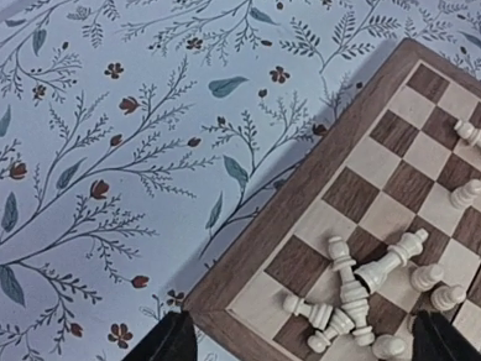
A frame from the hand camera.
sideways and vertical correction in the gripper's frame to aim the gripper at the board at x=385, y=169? 5.6 centimetres right / 6.9 centimetres down.
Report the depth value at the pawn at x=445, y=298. 23.4 centimetres.
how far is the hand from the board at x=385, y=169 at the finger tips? 20.6 centimetres.
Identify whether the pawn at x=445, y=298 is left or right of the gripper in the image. Right.
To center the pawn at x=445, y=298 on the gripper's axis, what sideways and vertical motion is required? 8.7 centimetres right / 11.3 centimetres down.
